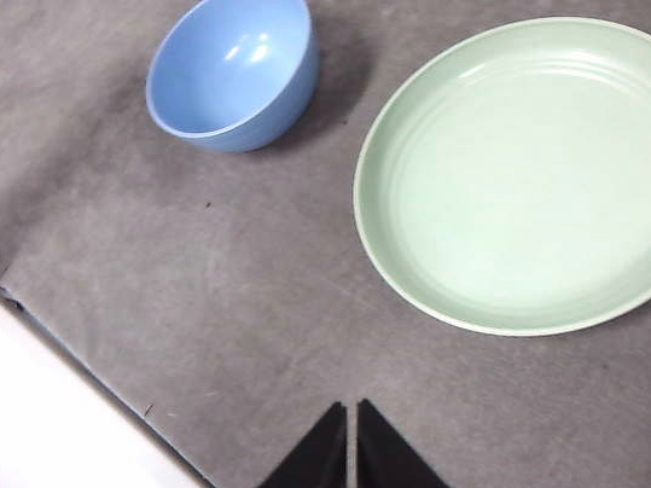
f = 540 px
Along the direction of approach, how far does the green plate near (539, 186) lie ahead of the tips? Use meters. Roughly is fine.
approximately 0.22m
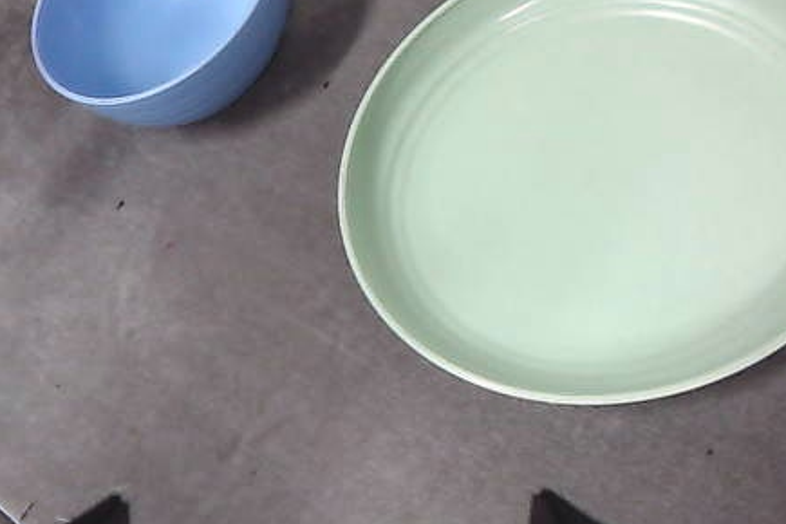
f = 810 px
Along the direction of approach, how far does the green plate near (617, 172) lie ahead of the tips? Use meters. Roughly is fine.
approximately 0.22m
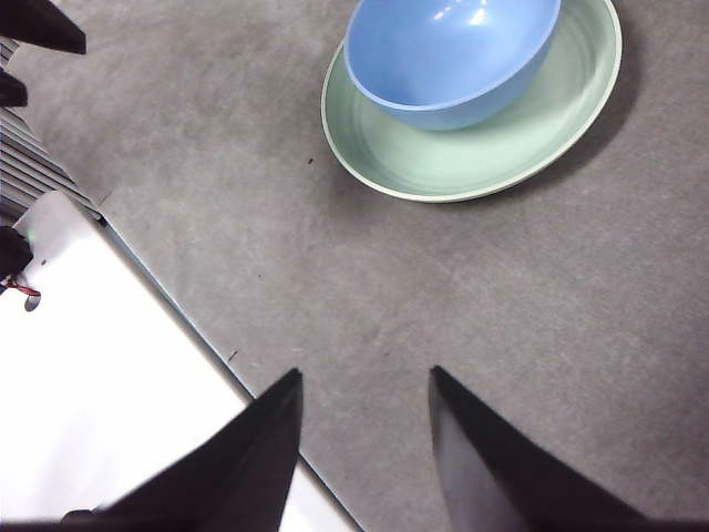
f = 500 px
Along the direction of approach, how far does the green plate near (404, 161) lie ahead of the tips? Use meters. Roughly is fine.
approximately 0.25m
